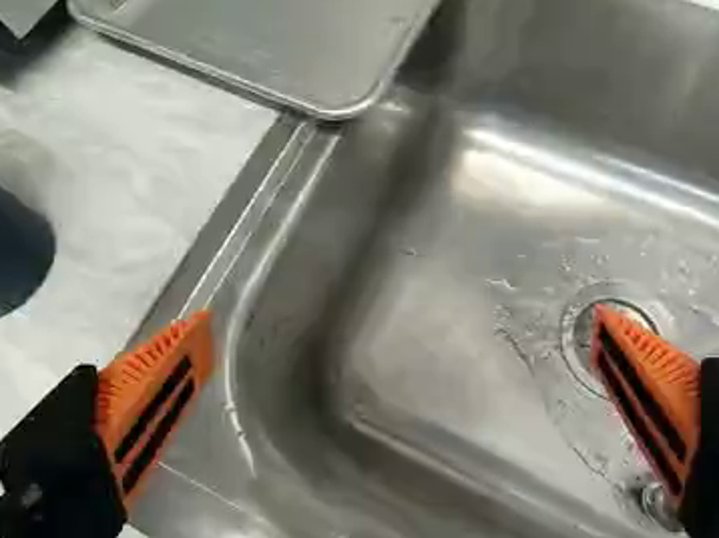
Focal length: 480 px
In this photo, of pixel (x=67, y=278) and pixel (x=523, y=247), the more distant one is pixel (x=523, y=247).
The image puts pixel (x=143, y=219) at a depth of 11.9 inches.
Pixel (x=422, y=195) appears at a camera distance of 19.1 inches.
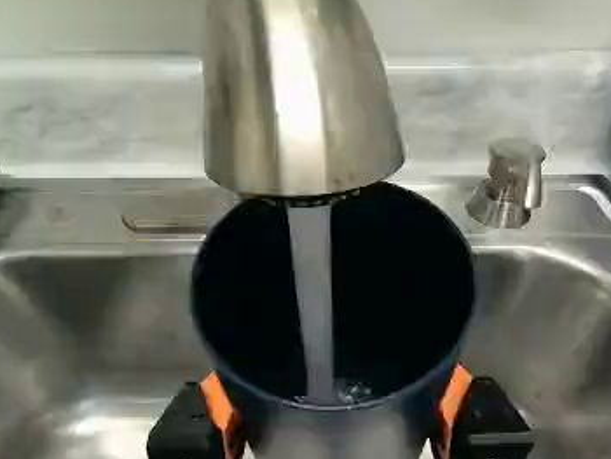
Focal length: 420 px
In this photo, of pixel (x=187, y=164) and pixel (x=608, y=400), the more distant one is pixel (x=187, y=164).
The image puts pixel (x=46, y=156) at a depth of 17.1 inches.
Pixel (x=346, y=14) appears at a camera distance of 4.3 inches.
